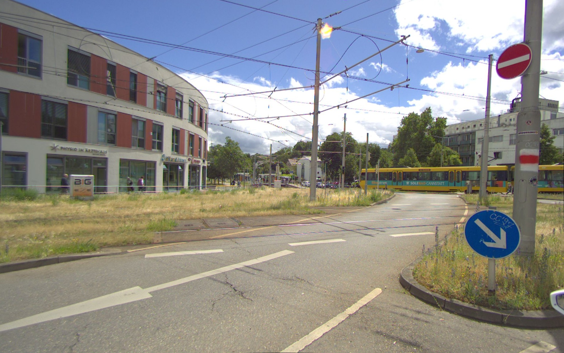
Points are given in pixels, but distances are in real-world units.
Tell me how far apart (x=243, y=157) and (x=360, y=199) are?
3222 cm

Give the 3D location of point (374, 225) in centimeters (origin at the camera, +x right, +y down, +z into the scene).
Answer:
(290, 144, 929)

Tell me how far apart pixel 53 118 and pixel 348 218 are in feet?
74.2

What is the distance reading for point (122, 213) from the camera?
11.2m

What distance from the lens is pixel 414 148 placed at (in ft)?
252

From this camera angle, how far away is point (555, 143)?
2166 inches

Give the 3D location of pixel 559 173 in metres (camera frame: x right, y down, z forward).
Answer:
(30.64, -0.48, 32.20)

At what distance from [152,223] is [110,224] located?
4.70 feet

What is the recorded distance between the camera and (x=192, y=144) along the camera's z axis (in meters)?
37.5

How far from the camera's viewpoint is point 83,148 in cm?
2282

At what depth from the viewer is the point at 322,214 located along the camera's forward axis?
11.5m

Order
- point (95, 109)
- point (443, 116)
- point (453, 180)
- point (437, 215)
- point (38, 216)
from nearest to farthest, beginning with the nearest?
point (38, 216) → point (437, 215) → point (95, 109) → point (453, 180) → point (443, 116)

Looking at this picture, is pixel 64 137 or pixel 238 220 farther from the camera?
pixel 64 137

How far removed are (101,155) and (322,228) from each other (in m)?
22.9

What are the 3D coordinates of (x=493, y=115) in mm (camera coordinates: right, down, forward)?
(53659, -15592, 74290)

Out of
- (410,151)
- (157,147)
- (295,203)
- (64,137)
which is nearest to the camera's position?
(295,203)

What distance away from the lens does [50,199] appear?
1357 centimetres

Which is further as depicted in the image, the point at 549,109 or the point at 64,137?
the point at 549,109

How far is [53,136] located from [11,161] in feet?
9.60

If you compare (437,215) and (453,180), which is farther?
(453,180)

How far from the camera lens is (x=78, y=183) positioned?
54.4 ft

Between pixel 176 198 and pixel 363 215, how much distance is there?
34.3 feet

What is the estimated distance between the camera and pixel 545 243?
606 centimetres
